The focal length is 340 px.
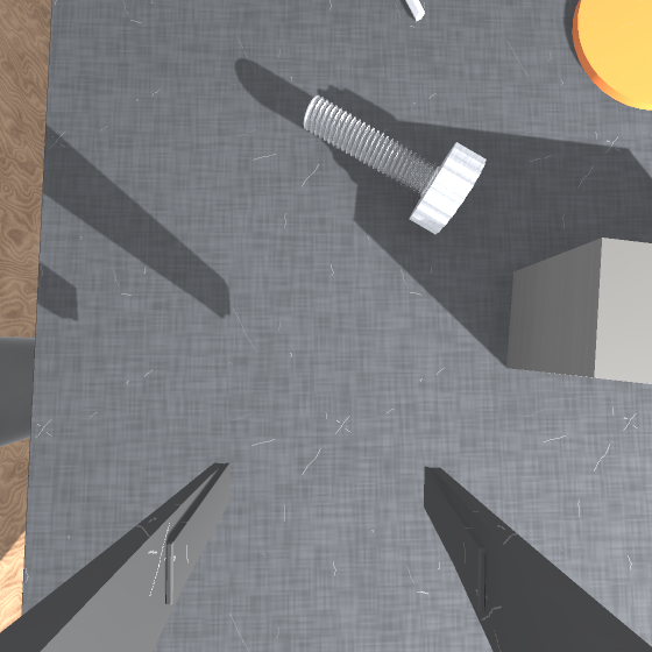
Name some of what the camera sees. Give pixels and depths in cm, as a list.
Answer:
- bolt (401, 164): 15.7 cm

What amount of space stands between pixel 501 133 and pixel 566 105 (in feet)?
0.134

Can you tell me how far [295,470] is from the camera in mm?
171

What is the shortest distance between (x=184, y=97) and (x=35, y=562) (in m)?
0.250

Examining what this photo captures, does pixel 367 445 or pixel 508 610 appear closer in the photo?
pixel 508 610

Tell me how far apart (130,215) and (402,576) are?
0.762 feet

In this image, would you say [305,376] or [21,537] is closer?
[305,376]

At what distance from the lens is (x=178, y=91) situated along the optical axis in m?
0.182

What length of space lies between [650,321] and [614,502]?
110 millimetres

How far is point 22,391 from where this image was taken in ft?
0.824

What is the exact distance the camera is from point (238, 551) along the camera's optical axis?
6.59 inches

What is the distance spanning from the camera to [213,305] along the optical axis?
0.574 feet

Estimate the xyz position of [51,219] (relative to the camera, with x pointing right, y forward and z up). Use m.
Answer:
(-0.144, 0.176, 0.056)

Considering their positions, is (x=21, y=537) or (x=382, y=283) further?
(x=21, y=537)

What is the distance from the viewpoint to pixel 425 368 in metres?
0.175

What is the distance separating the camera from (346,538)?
0.169 meters

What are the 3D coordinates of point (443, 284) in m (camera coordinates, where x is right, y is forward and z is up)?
(0.062, 0.179, 0.022)

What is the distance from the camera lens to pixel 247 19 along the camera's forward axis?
7.31 inches
